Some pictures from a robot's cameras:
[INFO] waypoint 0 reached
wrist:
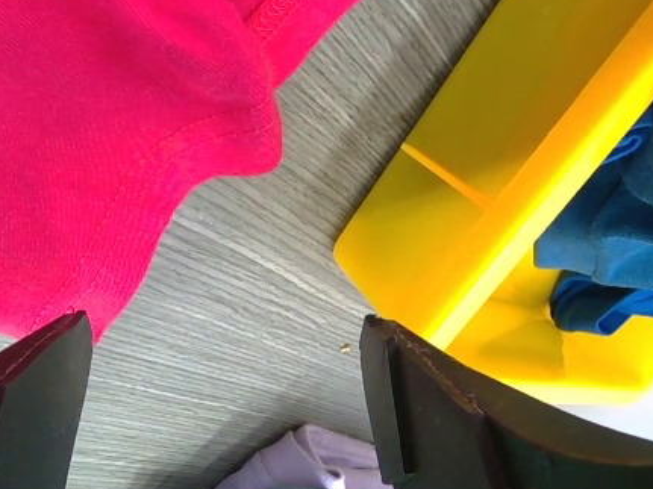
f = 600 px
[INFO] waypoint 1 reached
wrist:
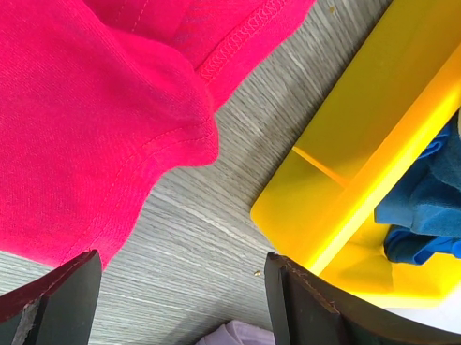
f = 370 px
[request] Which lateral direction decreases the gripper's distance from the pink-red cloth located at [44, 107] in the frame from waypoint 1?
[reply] Left.
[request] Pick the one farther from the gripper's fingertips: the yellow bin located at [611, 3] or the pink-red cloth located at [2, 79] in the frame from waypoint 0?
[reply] The yellow bin.
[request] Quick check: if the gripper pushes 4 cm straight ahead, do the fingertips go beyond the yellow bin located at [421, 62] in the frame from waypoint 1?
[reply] No.
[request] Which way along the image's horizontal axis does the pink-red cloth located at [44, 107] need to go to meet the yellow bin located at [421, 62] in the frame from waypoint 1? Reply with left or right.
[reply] Right.
